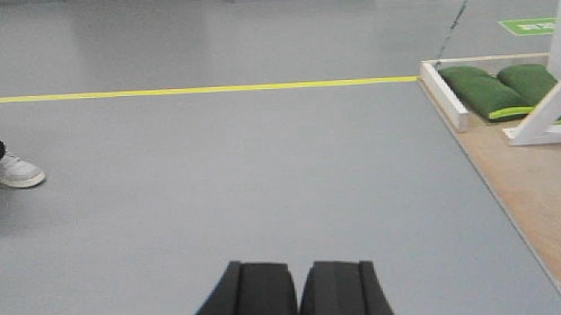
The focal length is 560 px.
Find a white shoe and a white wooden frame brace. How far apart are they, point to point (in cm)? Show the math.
White shoe: at (14, 172), depth ~ 180.5 cm
White wooden frame brace: at (537, 129), depth ~ 188.5 cm
Offset across the image ~ 172.0 cm
Depth offset = 188.5 - 180.5 = 8.0 cm
Distance = sqrt(offset across the image**2 + depth offset**2) = sqrt(172.0**2 + 8.0**2) = 172.2 cm
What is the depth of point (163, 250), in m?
1.521
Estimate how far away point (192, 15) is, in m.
3.451
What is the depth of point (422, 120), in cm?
213.5
